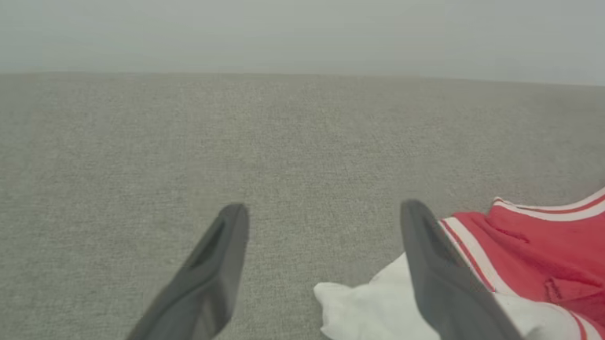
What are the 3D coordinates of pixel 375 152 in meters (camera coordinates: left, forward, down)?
(-0.060, 0.310, -0.014)

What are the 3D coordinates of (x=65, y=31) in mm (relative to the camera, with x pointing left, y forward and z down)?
(319, 552, -188)

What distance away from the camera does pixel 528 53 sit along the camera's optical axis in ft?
2.080

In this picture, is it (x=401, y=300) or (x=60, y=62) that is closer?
(x=401, y=300)

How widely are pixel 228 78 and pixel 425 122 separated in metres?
0.207

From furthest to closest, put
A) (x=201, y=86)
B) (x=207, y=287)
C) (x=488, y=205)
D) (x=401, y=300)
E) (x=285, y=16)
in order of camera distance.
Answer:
(x=285, y=16), (x=201, y=86), (x=488, y=205), (x=401, y=300), (x=207, y=287)

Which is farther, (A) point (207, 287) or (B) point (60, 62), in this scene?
(B) point (60, 62)

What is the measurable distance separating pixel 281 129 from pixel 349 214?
110 millimetres

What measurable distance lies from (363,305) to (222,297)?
0.111m

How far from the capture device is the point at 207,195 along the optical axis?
264 millimetres

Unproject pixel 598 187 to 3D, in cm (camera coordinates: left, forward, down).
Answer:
(-24.6, 29.3, 1.4)

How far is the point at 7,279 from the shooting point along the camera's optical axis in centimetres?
21.2

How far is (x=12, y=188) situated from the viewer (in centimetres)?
26.4

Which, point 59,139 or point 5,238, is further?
point 59,139

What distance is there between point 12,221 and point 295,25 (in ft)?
1.445

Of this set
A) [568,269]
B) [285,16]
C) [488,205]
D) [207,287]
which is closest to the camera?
[207,287]

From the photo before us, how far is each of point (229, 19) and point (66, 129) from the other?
0.312 meters

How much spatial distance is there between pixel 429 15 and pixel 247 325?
0.543m

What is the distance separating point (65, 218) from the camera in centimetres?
24.5

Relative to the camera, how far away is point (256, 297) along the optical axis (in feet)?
0.686

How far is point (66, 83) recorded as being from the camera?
393mm

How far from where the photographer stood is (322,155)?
30.5 cm

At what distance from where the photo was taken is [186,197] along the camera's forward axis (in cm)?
26.3
